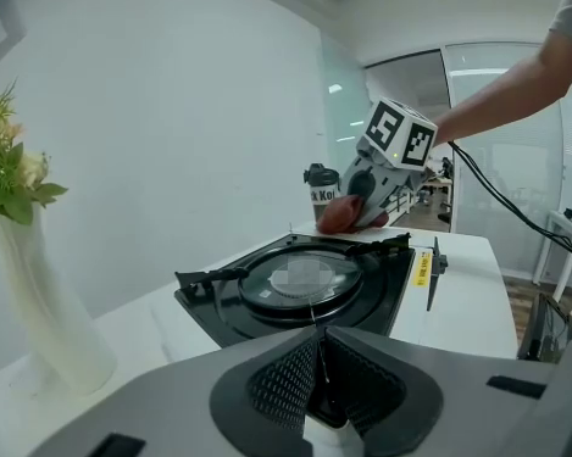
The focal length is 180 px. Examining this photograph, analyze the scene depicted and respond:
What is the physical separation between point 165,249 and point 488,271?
105.6 centimetres

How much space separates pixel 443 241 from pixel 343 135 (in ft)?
4.961

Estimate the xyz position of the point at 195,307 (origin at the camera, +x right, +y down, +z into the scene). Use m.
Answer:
(-0.087, 0.073, 0.161)

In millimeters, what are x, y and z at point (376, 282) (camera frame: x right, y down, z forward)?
(80, 49, 148)

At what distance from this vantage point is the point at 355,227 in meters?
0.283

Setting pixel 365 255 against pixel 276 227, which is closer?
pixel 365 255

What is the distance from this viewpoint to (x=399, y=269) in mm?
156

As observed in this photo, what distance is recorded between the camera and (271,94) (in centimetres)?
101.8

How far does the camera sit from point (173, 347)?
218 mm

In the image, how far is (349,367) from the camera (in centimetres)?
7.1

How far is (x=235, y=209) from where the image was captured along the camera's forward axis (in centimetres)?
98.6

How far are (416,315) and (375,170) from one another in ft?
0.703

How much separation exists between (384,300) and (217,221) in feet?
2.993

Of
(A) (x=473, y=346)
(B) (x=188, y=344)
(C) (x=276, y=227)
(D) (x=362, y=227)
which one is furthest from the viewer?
(C) (x=276, y=227)

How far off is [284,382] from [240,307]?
9.5 centimetres

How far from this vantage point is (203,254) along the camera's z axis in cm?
89.4

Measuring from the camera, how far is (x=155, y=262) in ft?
2.439

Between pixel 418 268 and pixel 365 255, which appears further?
pixel 365 255

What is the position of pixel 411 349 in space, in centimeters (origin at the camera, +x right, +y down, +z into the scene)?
(5.2, 5.3, 5.8)

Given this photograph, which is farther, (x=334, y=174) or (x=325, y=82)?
(x=325, y=82)

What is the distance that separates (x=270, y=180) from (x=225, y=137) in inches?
13.99

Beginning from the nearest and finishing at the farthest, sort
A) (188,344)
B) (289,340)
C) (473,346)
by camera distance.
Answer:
(289,340) < (473,346) < (188,344)

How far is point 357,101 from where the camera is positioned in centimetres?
165.5
